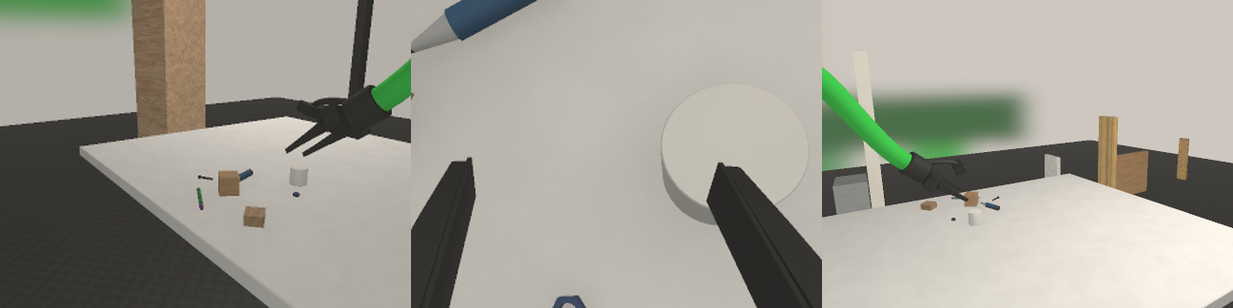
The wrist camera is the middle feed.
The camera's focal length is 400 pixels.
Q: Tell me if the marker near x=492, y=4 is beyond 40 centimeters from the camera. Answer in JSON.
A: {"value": false}
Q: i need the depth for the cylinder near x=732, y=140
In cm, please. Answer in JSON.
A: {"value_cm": 13.3}
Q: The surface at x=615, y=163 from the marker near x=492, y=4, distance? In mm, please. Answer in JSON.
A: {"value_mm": 99}
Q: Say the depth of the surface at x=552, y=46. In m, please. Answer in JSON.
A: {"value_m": 0.197}
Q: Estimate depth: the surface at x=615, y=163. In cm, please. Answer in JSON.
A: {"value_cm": 17.9}
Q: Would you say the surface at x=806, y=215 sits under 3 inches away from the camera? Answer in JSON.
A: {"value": false}
